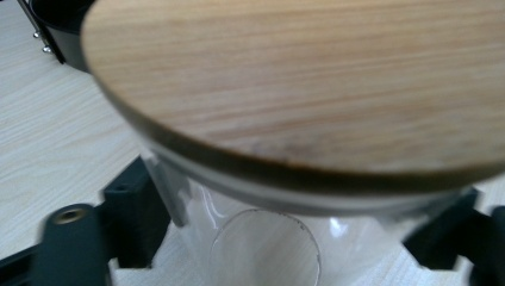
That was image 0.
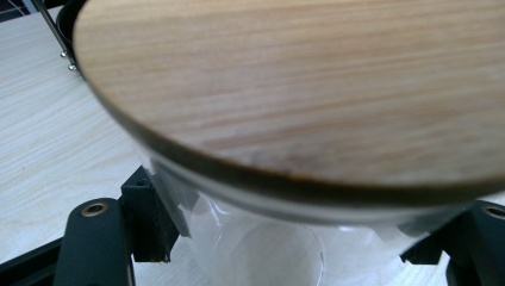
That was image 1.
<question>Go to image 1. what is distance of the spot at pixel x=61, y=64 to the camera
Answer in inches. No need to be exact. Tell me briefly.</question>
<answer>That's 11 in.</answer>
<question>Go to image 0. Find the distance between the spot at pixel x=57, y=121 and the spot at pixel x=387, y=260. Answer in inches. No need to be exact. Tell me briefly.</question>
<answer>Around 10 in, point to point.</answer>
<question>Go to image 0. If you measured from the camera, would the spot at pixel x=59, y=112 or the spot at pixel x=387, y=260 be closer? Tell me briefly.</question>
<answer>The spot at pixel x=387, y=260 is the nearer one.</answer>
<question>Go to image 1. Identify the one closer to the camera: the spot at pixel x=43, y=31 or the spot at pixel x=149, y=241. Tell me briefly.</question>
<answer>The spot at pixel x=149, y=241 is nearer.</answer>
